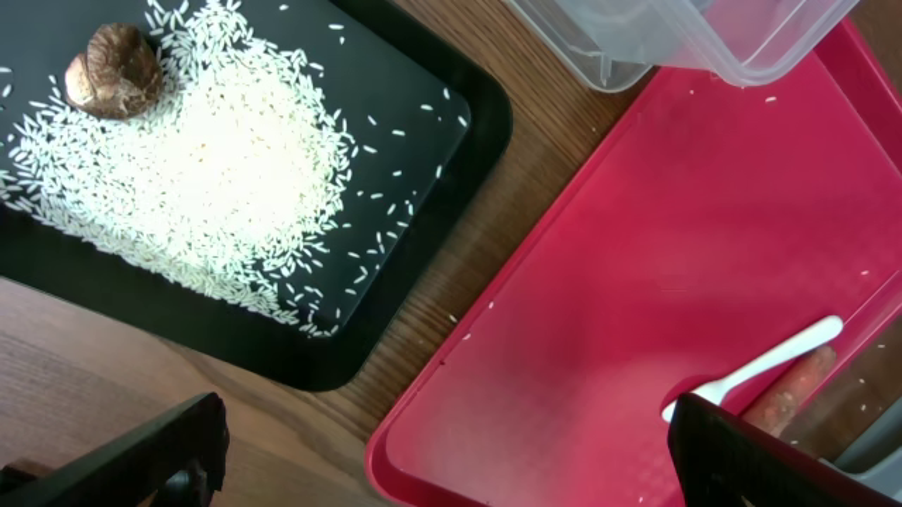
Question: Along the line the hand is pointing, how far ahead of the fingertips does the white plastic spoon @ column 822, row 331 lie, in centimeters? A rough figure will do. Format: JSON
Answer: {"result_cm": 22}

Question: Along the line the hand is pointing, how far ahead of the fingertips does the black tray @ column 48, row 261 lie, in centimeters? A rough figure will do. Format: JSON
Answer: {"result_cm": 12}

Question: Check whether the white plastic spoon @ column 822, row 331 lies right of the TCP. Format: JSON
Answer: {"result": true}

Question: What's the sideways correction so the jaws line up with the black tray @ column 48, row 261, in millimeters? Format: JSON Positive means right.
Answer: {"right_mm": -195}

